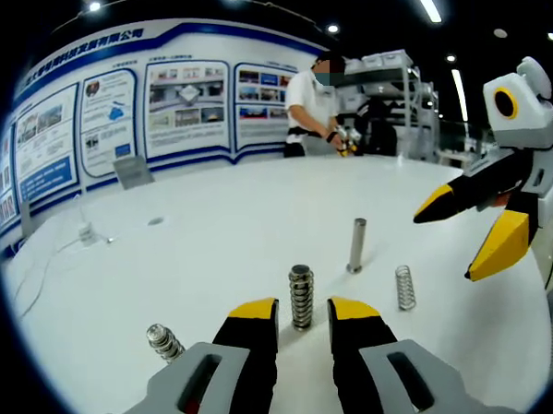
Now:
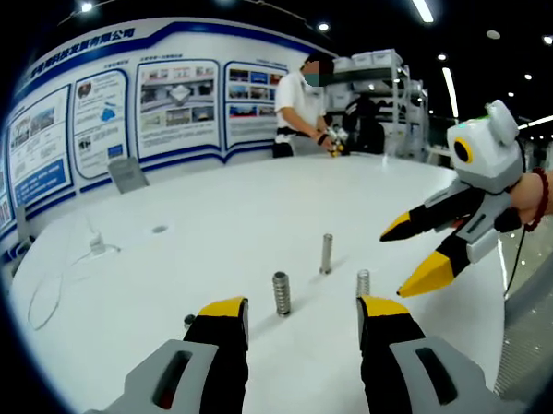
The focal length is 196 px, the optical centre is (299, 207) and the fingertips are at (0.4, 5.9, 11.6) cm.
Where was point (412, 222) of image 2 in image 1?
[453, 195]
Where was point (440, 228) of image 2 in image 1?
[483, 205]
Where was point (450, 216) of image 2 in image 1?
[491, 191]
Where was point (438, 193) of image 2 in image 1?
[479, 161]
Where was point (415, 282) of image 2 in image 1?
[488, 257]
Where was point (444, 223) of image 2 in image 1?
[486, 200]
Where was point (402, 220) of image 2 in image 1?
[441, 193]
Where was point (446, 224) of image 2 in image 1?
[488, 201]
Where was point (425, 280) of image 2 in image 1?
[501, 252]
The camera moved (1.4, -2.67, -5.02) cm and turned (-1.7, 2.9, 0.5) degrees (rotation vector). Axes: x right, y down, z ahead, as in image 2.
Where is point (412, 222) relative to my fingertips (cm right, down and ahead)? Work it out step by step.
In image 1: (453, 195)
Lens distortion: too large to triangulate
Depth ≈ 20.1 cm
Right of the camera ≈ 13.1 cm
Down from the camera ≈ 1.8 cm
Offset = (right, down, depth) - fingertips = (13.1, 1.8, 20.1) - (0.4, 5.9, 11.6) = (12.7, -4.1, 8.5) cm
If I closed now, would that point be between the fingertips? no
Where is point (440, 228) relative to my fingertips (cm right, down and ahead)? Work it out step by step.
In image 1: (483, 205)
Lens distortion: too large to triangulate
Depth ≈ 19.2 cm
Right of the camera ≈ 17.1 cm
Down from the camera ≈ 2.6 cm
Offset = (right, down, depth) - fingertips = (17.1, 2.6, 19.2) - (0.4, 5.9, 11.6) = (16.7, -3.3, 7.6) cm
If I closed now, would that point be between the fingertips? no
